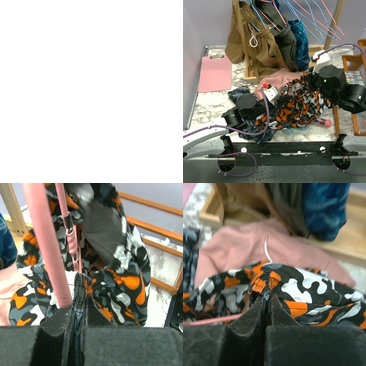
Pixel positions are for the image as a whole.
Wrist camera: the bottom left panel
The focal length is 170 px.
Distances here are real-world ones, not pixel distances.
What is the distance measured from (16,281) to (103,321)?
0.34 metres

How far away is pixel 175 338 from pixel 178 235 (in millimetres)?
442

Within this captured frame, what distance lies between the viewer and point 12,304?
0.29 m

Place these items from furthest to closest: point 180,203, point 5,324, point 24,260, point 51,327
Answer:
point 180,203
point 5,324
point 24,260
point 51,327

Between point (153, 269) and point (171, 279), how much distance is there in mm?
64

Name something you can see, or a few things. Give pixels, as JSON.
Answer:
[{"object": "pink hanger", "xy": [45, 240]}]

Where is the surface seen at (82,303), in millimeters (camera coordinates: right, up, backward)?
(-6, -20, -113)

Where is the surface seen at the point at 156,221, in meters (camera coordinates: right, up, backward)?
(0.206, 0.167, -0.524)

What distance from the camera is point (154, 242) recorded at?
2.018 feet

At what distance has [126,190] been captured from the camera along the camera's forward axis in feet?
1.91

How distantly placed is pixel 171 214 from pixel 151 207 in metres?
0.07

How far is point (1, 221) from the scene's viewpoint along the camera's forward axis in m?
0.36

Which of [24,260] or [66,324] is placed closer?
[66,324]

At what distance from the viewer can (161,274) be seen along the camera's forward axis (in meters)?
0.53

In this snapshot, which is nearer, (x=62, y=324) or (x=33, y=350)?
(x=33, y=350)

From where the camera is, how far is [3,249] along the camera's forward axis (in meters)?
0.43

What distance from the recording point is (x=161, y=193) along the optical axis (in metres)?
0.53

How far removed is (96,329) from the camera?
33 millimetres
